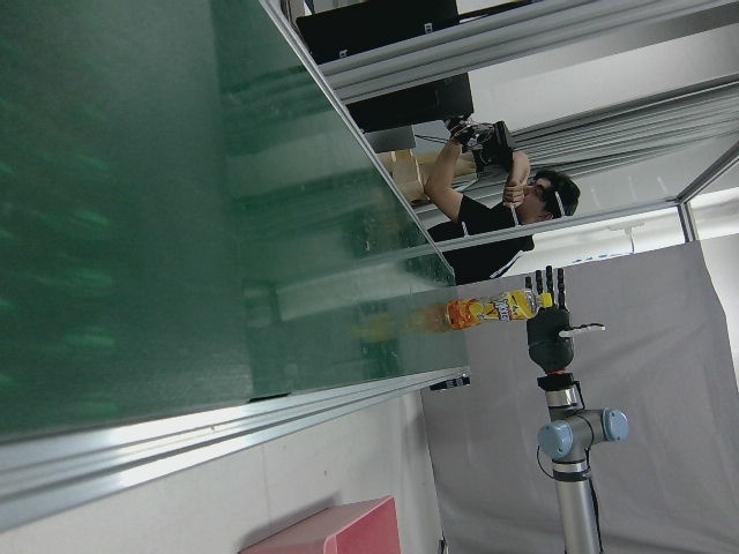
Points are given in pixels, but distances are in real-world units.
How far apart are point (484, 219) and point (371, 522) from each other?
54.08 inches

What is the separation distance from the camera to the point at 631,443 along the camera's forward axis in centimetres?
158.7

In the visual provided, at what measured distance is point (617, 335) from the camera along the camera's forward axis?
1.64 meters

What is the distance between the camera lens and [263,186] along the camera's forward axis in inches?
11.59

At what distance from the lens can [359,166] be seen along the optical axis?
1.925 ft

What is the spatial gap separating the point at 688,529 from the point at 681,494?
0.315 feet

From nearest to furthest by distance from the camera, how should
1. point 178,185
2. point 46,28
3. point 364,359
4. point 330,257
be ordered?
point 46,28 < point 178,185 < point 330,257 < point 364,359

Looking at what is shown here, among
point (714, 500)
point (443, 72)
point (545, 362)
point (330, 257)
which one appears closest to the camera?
point (330, 257)

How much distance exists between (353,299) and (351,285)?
0.01 m

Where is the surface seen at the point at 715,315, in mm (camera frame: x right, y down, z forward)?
(1019, 115, 1574)

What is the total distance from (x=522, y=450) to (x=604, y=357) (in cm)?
38.5

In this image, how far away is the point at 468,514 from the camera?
1.69m

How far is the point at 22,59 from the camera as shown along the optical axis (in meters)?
0.15

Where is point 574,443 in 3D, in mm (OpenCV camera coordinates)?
(453, 373, 1189)

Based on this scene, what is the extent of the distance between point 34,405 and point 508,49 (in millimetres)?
644

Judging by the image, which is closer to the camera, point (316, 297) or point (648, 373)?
point (316, 297)

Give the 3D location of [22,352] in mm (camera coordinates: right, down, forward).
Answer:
(-90, 19, 136)

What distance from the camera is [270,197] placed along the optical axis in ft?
0.99

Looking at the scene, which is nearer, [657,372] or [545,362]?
[545,362]

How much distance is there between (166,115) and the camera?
0.684 ft

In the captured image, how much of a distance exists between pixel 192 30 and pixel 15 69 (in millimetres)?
111

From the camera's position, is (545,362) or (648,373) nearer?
(545,362)

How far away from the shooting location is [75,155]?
161 mm
